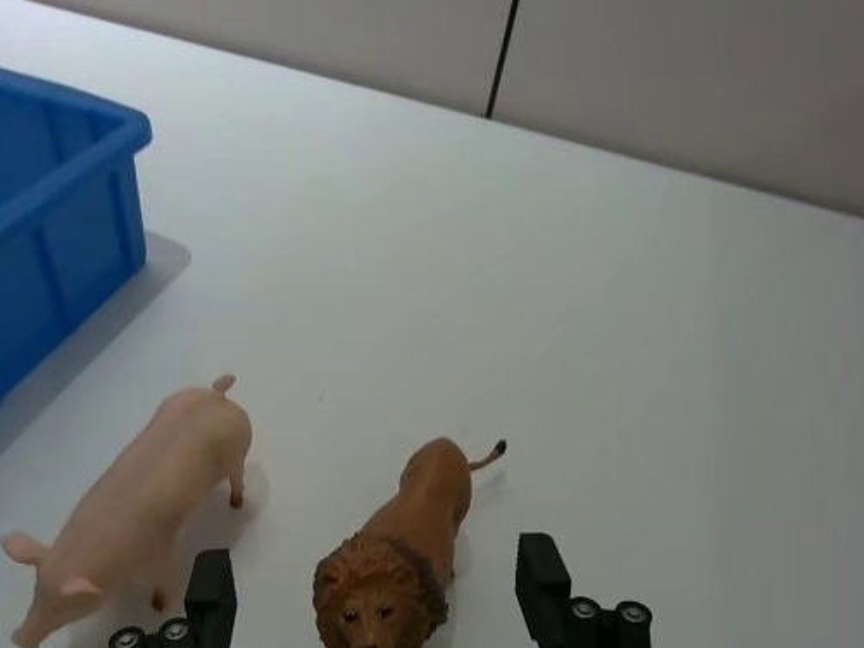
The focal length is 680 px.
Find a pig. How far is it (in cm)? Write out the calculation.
Position in the image: (114, 538)
Edge pixels: (12, 636), (250, 431)
Size in the image = √((250 − 12)² + (636 − 431)²) = 314 px
Physical size ≈ 8.7 cm
Depth = focal length × physical size / size in the image = 680 × 8.7 / 314 = 18.8 cm
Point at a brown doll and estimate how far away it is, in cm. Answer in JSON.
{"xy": [380, 586], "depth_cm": 16.6}
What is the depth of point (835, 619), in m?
0.233
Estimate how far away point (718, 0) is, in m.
0.380
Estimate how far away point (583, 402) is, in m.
0.292
